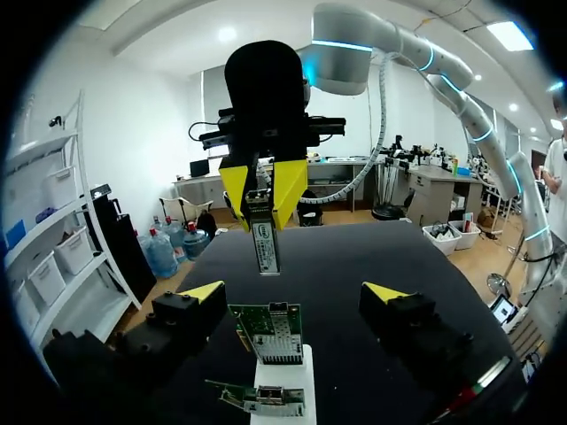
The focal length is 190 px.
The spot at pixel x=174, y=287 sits 1.34 m from the camera.
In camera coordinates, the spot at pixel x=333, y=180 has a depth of 2.69 m.
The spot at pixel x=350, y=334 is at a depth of 0.25 m.
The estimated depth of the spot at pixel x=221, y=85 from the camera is 2.32 m.
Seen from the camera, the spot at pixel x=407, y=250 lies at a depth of 0.43 m.
